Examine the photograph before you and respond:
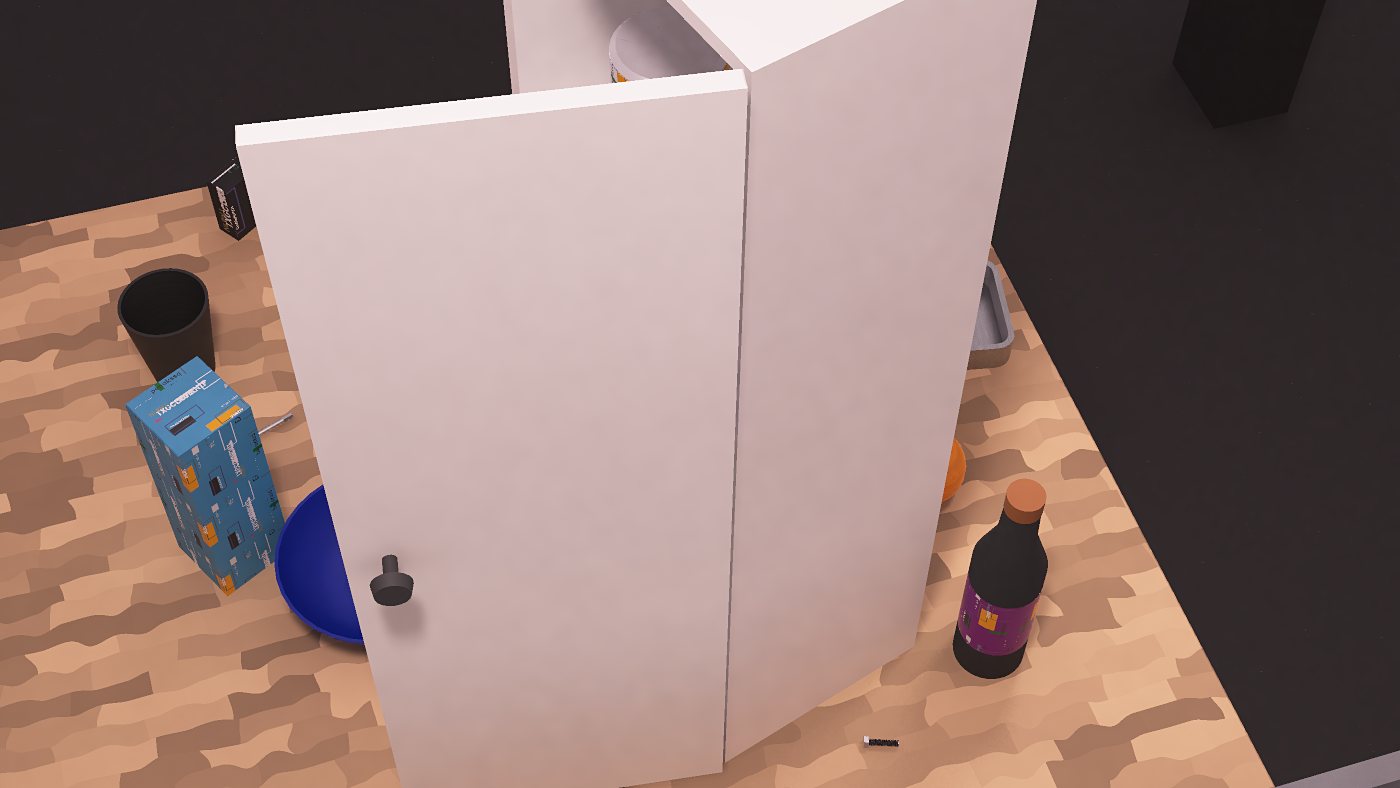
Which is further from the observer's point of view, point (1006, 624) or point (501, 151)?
point (1006, 624)

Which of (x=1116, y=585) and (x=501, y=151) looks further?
(x=1116, y=585)

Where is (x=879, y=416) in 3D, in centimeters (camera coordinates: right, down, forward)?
(12.1, 1.5, 132.9)

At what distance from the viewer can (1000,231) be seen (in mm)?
3088

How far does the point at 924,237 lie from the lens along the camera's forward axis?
3.930ft

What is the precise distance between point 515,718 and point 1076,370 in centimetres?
164.4

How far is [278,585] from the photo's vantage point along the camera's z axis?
1.634m

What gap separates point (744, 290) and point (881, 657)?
601mm

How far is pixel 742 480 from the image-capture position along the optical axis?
127.8cm

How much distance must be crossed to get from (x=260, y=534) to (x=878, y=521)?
551mm

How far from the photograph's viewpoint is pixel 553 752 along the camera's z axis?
1.513 m

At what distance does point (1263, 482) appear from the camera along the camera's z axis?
280.5 centimetres

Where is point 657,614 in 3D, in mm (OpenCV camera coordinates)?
(-30, 154, 1374)

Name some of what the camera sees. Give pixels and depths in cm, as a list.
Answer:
- bottle (1003, 587): 153.4 cm
- bolt (879, 742): 160.3 cm

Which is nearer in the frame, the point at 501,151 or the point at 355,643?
the point at 501,151

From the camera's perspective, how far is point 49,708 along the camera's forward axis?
162.3 centimetres

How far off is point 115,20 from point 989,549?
7.644 ft

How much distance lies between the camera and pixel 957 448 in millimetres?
1719
